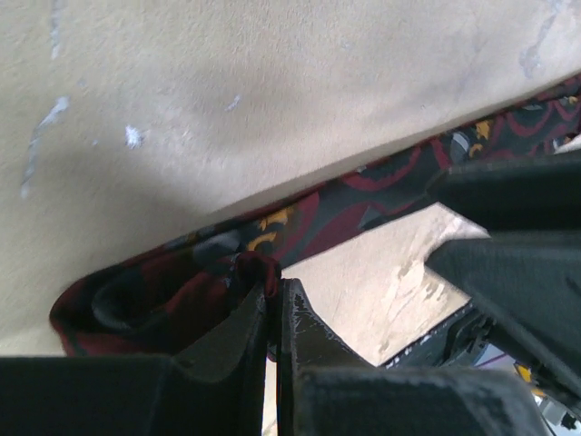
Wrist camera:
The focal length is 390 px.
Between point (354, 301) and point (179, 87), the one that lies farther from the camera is point (354, 301).
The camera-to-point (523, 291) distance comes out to 0.11 metres.
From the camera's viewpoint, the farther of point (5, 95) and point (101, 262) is point (101, 262).
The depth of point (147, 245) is 0.14 metres.
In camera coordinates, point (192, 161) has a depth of 0.14 metres.
